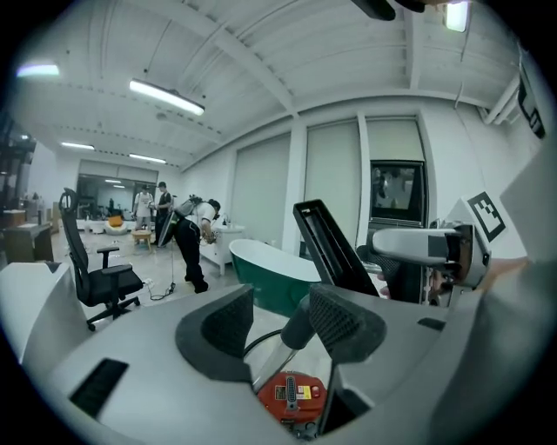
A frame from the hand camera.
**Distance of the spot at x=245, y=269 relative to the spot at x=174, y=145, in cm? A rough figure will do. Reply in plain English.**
About 408 cm apart.

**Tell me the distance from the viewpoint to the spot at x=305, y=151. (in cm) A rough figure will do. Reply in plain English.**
Close to 186 cm.

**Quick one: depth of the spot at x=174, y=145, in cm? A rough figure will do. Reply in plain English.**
Maybe 286 cm.

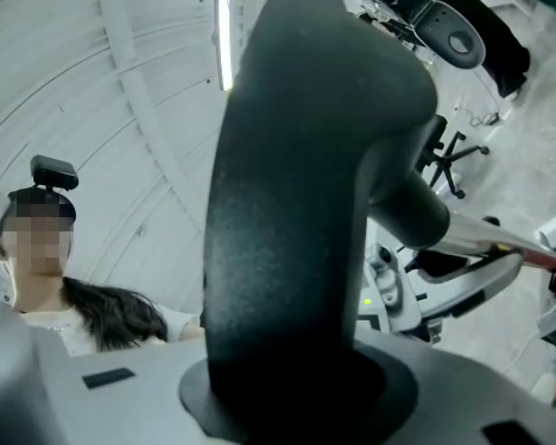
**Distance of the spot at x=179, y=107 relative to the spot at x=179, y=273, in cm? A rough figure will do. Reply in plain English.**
About 266 cm apart.

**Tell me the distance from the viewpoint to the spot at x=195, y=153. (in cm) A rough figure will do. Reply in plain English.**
Close to 247 cm.

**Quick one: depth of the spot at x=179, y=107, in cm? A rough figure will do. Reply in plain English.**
Maybe 183 cm.

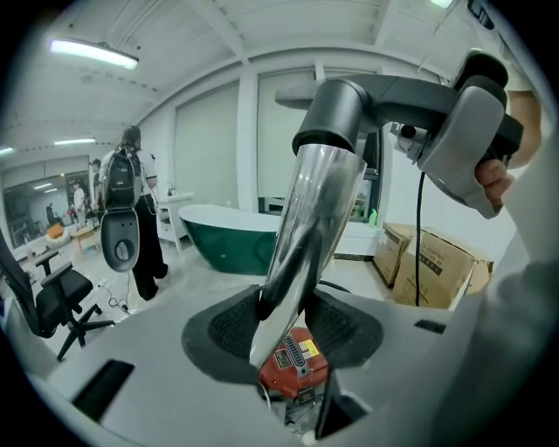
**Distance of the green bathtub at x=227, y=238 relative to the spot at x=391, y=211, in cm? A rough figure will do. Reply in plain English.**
About 179 cm apart.

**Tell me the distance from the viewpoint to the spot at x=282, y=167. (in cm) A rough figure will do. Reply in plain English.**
Close to 163 cm.

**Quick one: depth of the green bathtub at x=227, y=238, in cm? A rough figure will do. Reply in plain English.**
Maybe 109 cm.

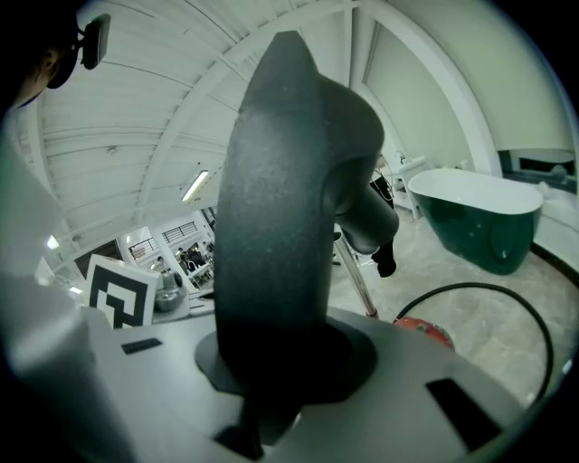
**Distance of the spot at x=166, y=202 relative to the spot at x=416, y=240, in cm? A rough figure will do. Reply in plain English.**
About 524 cm apart.

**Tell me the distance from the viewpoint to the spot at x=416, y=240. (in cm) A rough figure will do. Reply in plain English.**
Close to 127 cm.

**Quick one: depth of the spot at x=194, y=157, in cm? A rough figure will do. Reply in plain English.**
Maybe 225 cm.

